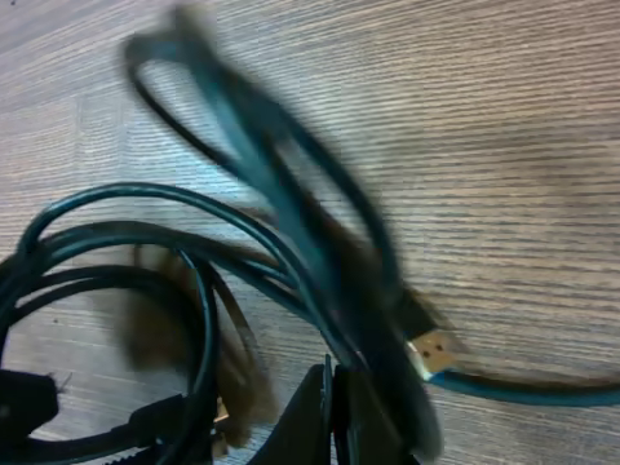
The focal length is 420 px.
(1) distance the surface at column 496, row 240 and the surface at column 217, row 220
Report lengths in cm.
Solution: 11 centimeters
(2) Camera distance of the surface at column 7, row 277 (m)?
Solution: 0.18 meters
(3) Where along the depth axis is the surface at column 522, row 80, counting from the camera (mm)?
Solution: 132 millimeters
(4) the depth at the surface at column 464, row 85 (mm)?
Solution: 141 millimeters
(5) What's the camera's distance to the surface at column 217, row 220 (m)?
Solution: 0.19 meters
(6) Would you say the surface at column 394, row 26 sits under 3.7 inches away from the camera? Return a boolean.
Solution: False
